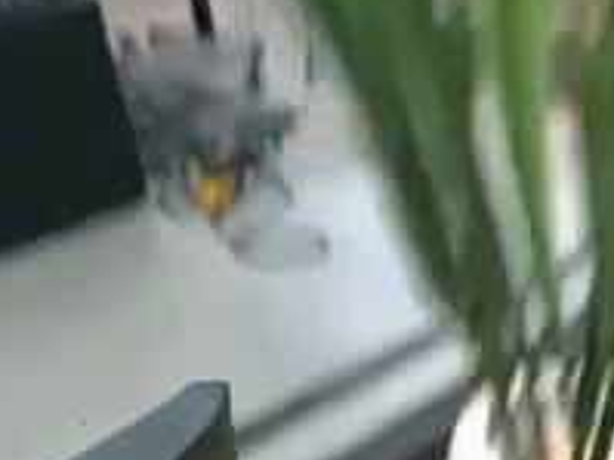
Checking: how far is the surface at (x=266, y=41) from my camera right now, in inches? About 150in
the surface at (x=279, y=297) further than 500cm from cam No
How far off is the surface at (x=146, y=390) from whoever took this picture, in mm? About 2037mm
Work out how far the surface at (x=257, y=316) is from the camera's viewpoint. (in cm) About 222cm
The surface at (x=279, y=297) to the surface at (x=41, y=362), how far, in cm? About 53cm
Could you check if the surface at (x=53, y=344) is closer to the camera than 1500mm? No
